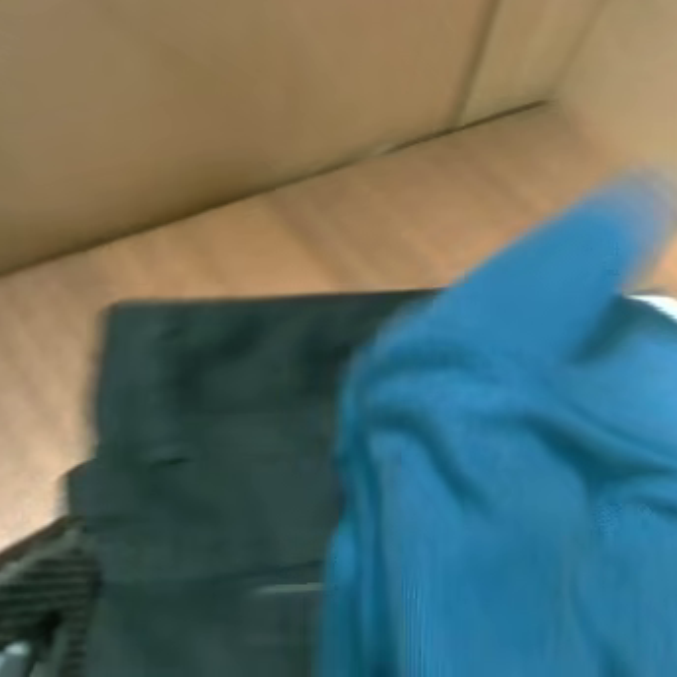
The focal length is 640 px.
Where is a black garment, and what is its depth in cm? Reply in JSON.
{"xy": [201, 491], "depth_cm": 27.7}
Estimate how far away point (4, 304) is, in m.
0.32
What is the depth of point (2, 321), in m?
0.32
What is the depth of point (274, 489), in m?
0.29
